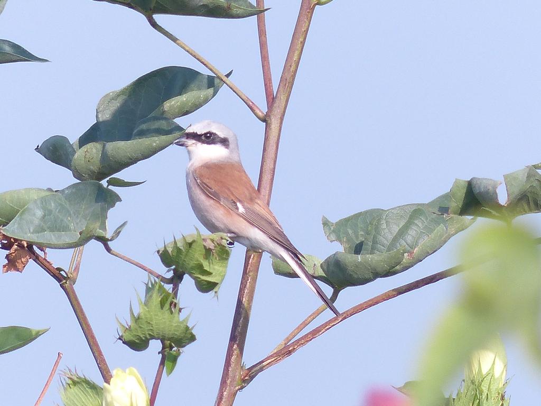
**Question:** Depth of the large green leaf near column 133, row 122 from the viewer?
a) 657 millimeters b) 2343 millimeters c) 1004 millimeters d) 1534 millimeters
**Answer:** a)

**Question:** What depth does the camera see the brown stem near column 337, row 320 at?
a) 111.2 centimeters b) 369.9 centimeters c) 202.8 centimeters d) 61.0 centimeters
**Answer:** d)

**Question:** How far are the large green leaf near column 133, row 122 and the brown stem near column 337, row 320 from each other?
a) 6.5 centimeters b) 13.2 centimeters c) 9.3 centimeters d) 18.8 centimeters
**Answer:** d)

